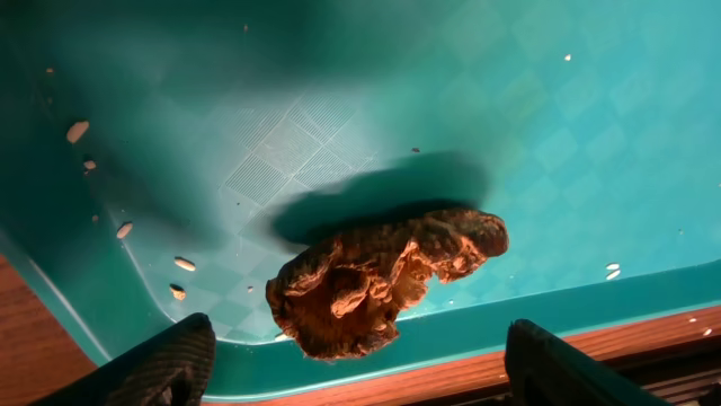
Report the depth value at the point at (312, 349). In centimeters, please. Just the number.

9.5

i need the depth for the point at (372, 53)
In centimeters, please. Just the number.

8.2

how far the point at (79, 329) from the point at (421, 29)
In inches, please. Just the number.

4.5

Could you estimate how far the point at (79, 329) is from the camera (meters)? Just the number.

0.095

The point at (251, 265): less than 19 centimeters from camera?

yes

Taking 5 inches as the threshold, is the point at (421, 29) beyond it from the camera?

no

